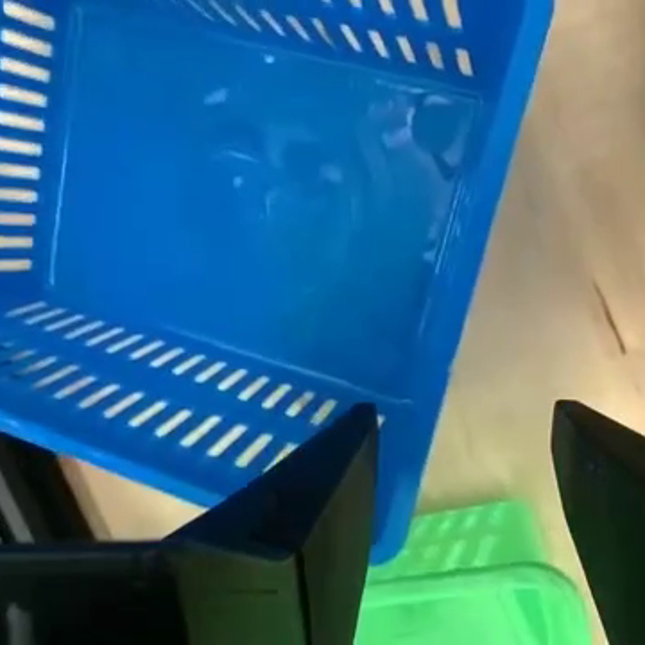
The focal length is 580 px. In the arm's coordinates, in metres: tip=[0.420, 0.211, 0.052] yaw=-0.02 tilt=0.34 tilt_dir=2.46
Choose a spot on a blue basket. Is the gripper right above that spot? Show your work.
Blue basket: at (167, 187)
Where the gripper would land: (499, 371)
Offset right in the image ≈ -0.097 m
Offset up in the image ≈ 0.051 m
Image right, in the arm's axes = (cos(yaw), sin(yaw)) = (cos(-0.02), sin(-0.02)) = (1.000, -0.020)
Image up, in the arm's axes = (-sin(yaw), cos(yaw)) = (0.020, 1.000)
Move = offset right × image right + offset up × image up = -0.097 × (1.000, -0.020) + 0.051 × (0.020, 1.000) = (-0.096, 0.053) m
New position = tip + move = (0.420, 0.211) + (-0.096, 0.053) = (0.324, 0.264) m
Length of the move = √((-0.096)² + 0.053²) = 0.110 m
Lined up (within 0.02 m)? 0.110 ≥ 0.02, so no
